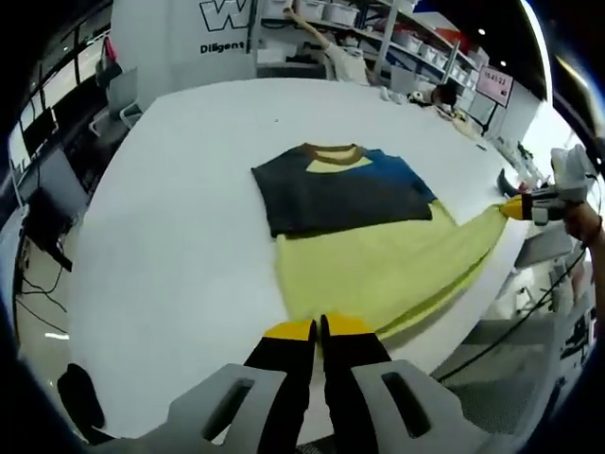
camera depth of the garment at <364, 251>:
10.5 inches
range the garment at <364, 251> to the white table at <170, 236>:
10.8 inches
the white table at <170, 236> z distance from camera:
9.3 inches
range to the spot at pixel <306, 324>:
3.8 inches
